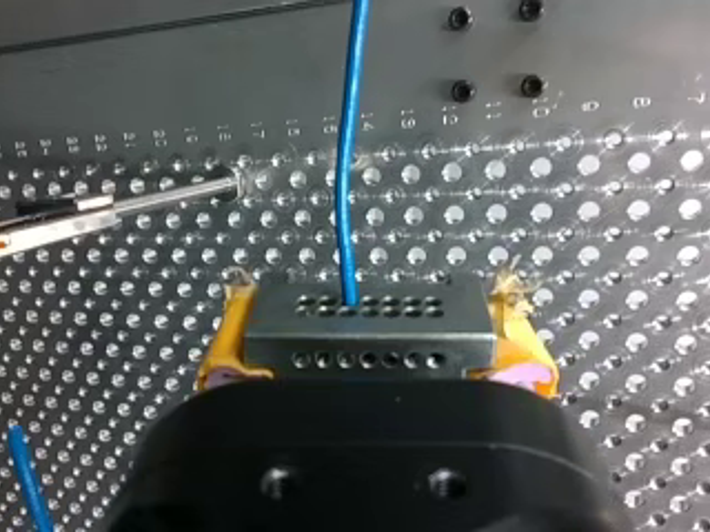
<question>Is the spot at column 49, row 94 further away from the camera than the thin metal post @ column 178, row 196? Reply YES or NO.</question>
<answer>YES</answer>
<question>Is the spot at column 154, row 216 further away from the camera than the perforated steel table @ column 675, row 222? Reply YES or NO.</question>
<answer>YES</answer>
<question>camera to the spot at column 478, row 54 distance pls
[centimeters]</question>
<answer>29</answer>
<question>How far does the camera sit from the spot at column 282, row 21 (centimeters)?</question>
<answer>32</answer>
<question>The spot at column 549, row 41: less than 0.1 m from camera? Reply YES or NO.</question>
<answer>NO</answer>
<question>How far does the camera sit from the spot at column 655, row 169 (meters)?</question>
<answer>0.28</answer>
